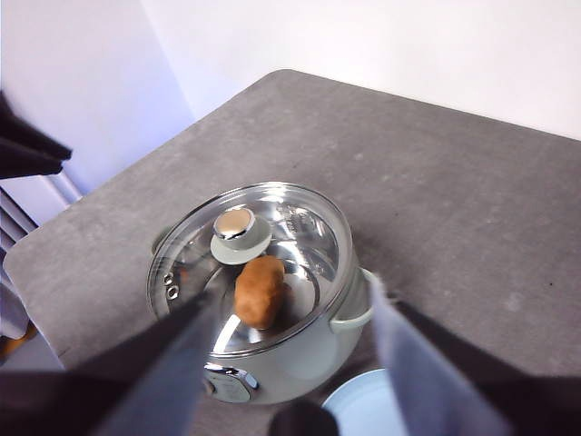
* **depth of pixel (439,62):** 0.765 meters
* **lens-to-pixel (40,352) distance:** 1.545 meters
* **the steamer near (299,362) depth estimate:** 0.414 meters
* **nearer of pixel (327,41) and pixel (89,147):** pixel (327,41)
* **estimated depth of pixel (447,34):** 0.719 meters
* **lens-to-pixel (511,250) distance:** 0.556 meters
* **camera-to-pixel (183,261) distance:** 0.516 meters
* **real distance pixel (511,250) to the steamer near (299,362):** 0.336 meters
